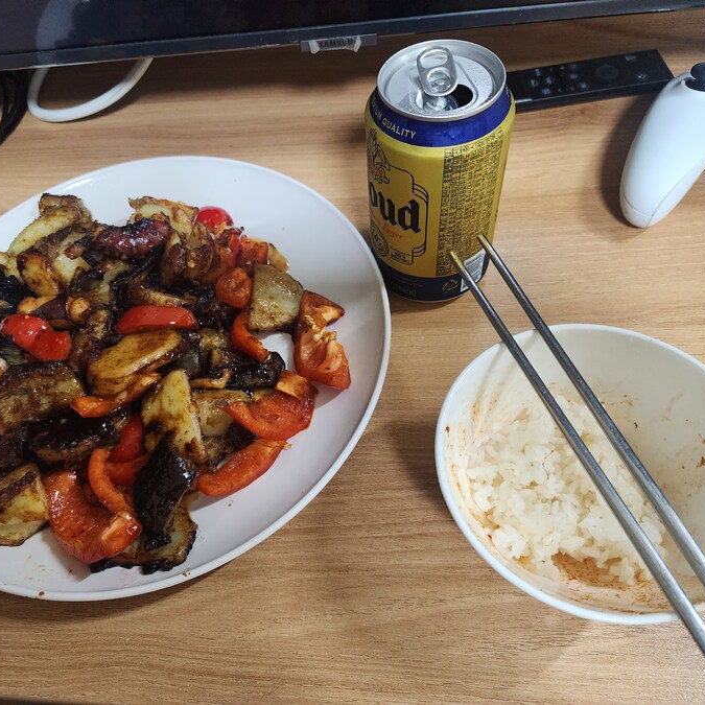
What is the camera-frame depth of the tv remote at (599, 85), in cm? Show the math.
Edges: (510, 91), (669, 68)
Physical span across the view ≈ 11.0 cm
Span in the image = √((669 - 510)² + (91 - 68)²) = 161 px
Focal length ≈ 620 px
Depth = focal length · physical span / span in the image = 620 · 11.0 / 161 = 42.4 cm
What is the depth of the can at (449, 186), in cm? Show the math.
Edges: (439, 39), (439, 301)
Physical span across the view ≈ 13.1 cm
Span in the image = 301 - 39 = 262 px
Depth = focal length · physical span / span in the image = 620 · 13.1 / 262 = 31.0 cm
